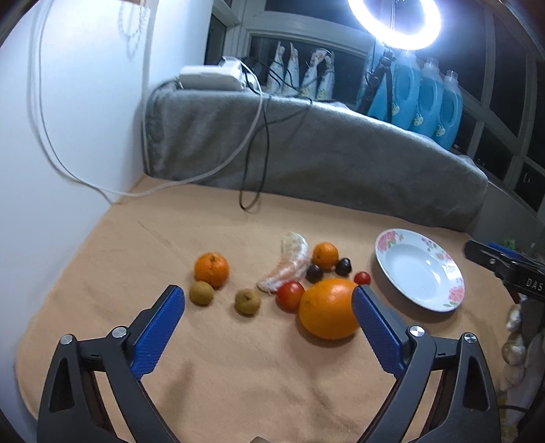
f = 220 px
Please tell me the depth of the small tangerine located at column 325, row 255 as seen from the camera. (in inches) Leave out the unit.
10.8
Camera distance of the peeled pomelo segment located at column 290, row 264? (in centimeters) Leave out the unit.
25.7
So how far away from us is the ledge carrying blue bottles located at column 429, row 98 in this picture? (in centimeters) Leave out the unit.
46.6
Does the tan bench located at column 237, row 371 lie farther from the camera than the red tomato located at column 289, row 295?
No.
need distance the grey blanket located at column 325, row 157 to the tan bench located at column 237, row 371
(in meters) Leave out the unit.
0.357
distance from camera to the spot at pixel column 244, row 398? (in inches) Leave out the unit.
5.4
